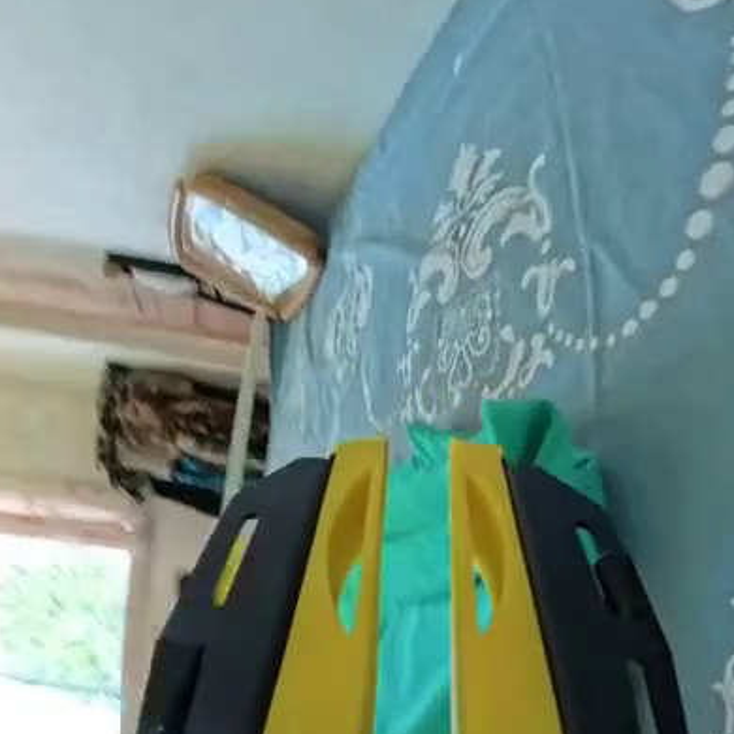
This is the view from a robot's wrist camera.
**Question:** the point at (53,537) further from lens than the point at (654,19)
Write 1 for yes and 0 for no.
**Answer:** 1

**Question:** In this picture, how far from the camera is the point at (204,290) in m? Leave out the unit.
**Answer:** 1.50

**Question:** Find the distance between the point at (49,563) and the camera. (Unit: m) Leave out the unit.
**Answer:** 2.84

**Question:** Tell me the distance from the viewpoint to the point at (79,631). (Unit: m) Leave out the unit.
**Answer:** 2.81

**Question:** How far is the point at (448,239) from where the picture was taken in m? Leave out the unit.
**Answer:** 0.46

